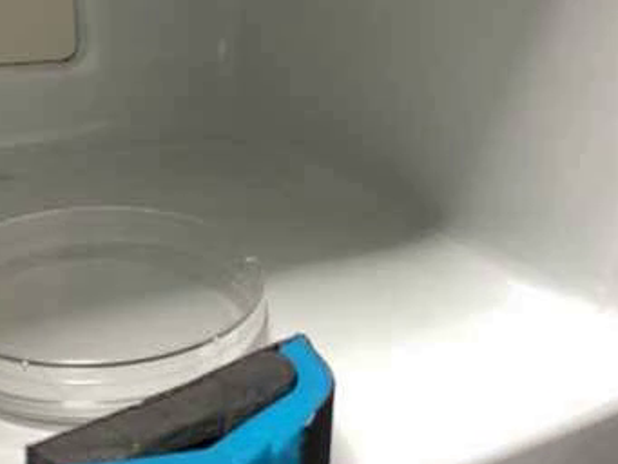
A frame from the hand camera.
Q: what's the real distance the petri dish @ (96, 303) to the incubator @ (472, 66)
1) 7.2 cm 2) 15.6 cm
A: 2
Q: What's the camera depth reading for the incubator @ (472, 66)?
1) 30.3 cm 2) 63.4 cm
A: 1
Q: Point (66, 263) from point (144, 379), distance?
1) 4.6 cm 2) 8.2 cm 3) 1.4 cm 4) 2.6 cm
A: 2
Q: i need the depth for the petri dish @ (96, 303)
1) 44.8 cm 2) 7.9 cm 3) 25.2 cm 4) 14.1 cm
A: 3
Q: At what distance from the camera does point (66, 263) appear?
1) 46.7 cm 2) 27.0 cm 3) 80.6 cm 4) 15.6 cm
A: 2
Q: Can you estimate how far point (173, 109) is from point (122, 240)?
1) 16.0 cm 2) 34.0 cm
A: 1
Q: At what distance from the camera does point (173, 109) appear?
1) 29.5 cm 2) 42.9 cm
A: 2
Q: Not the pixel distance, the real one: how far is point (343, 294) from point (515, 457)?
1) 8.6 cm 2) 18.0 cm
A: 1
